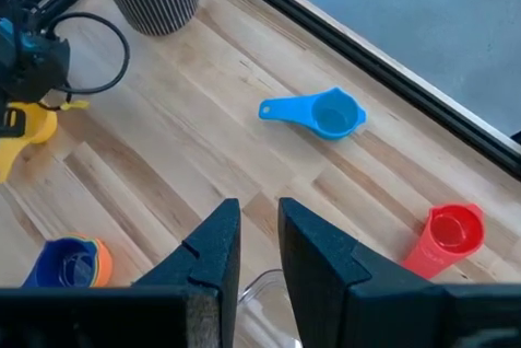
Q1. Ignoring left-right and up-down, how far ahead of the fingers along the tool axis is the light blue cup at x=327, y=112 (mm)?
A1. Around 381 mm to go.

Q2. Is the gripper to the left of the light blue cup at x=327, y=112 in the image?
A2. Yes

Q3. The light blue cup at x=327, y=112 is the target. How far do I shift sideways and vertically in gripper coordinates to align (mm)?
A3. Go 124 mm right and 64 mm down.

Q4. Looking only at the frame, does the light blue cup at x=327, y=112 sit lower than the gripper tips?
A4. No.

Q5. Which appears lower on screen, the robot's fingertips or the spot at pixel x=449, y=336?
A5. In the frame, the spot at pixel x=449, y=336 appears lower than the robot's fingertips.

